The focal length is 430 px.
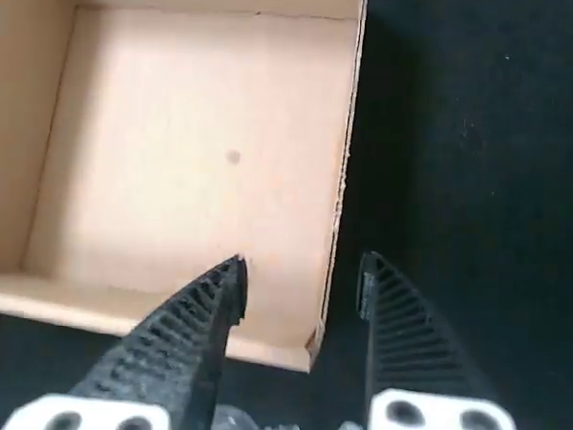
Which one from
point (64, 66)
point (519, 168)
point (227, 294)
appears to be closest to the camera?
point (227, 294)

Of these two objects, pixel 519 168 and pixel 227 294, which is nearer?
pixel 227 294

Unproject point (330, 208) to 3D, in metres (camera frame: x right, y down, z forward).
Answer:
(0.019, -0.003, 0.190)

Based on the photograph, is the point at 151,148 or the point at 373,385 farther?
the point at 151,148

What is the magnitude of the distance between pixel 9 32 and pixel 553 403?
27.4cm

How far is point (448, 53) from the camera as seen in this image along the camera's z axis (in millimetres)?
191

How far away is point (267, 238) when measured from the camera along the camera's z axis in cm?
19.4

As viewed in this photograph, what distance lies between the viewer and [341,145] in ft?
0.631

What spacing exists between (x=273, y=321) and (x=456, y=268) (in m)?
0.080

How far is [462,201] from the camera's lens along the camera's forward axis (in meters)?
0.182

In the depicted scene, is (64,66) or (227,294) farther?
(64,66)

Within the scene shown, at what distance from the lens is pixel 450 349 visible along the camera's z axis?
9.5 centimetres

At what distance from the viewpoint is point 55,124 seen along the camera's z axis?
222 mm

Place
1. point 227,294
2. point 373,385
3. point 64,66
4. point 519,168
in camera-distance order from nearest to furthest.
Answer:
point 373,385 < point 227,294 < point 519,168 < point 64,66

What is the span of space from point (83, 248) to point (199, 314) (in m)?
0.129

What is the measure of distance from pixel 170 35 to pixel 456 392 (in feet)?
0.662

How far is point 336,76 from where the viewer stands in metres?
0.197

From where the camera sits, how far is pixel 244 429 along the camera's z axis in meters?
0.183

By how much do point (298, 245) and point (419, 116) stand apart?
0.253 ft

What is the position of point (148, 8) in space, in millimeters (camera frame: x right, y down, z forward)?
(-70, -105, 220)

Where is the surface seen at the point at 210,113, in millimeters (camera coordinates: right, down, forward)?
(-36, -49, 207)

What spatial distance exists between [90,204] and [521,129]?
199 millimetres

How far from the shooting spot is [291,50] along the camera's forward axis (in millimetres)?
203
